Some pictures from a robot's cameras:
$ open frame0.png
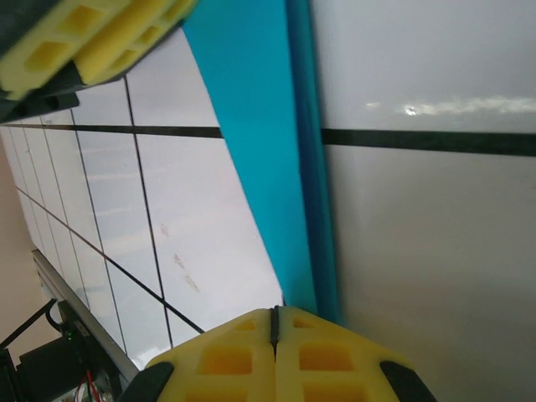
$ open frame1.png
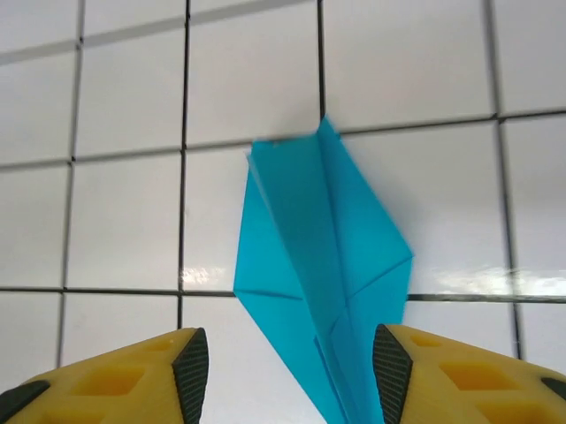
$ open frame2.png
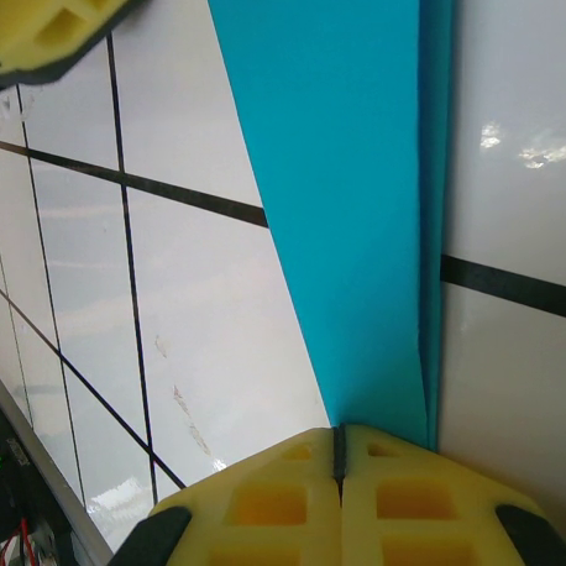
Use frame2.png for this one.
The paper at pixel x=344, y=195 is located 2 inches from the end effector's fingertips.
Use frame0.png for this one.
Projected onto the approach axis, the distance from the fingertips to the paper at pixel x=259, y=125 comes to 1 inch.
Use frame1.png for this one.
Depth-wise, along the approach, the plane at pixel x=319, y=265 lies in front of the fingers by 4 inches.
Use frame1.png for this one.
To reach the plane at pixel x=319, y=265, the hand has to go right.
